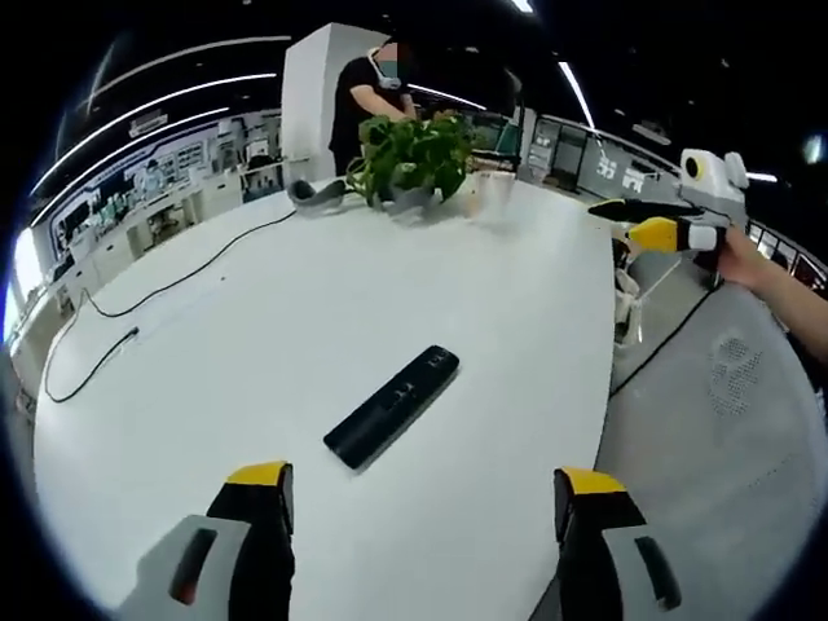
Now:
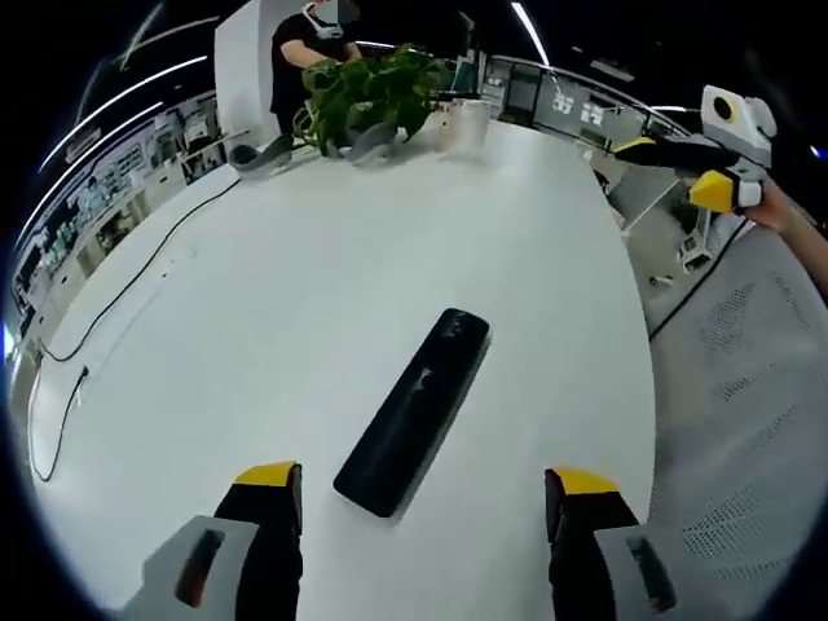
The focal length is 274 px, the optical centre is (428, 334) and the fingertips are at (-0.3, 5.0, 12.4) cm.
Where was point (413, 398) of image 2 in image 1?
[393, 398]
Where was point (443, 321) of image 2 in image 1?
[426, 353]
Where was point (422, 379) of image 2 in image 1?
[405, 390]
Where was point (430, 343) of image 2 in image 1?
[413, 366]
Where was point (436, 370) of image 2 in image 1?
[416, 386]
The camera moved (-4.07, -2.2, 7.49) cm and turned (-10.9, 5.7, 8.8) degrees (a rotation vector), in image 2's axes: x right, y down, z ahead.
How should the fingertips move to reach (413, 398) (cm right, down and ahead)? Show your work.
Same point in image 1: (393, 398)
Lens distortion: small
Without the rotation = (393, 398) rotated by (10.9, -5.7, -8.8) degrees = (372, 352)
Disparity in y = 352 - 398 = -46 px
Pixels from centre = 352 - 334 = 18 px
Depth = (focal length * move down - pixels from centre * move ahead) / disparity = (274 * (-2.2) - 18 * 7.49) / (-46) = (-602.8 - 134.82) / (-46) = -737.62 / (-46) = 16.0 cm
Right of the camera = (x - centre x) * depth / focal length = (413 - 428) * 16.0 / 274 = -0.9 cm
Down from the camera = (y - centre y) * depth / focal length = (398 - 334) * 16.0 / 274 = 3.7 cm
From the fingertips = (right, down, depth) - fingertips = (-0.9, 3.7, 16.0) - (-0.3, 5.0, 12.4) = (-0.6, -1.3, 3.6) cm
Would closing now pinch that exact spot? no
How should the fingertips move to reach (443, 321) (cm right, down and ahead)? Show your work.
Same point in image 1: (426, 353)
Lens distortion: small
Without the rotation = (426, 353) rotated by (10.9, -5.7, -8.8) degrees = (398, 303)
Disparity in x = 398 - 443 = -45 px
Pixels from centre = 398 - 428 = -30 px
Depth = (focal length * move right - pixels from centre * move ahead) / disparity = (274 * (-4.07) - (-30) * 7.49) / (-45) = (-1115.18 - (-224.7)) / (-45) = -890.48 / (-45) = 19.8 cm
Right of the camera = (x - centre x) * depth / focal length = (443 - 428) * 19.8 / 274 = 1.1 cm
Down from the camera = (y - centre y) * depth / focal length = (321 - 334) * 19.8 / 274 = -0.9 cm
From the fingertips = (right, down, depth) - fingertips = (1.1, -0.9, 19.8) - (-0.3, 5.0, 12.4) = (1.4, -5.9, 7.4) cm
Would closing now pinch that exact spot? no
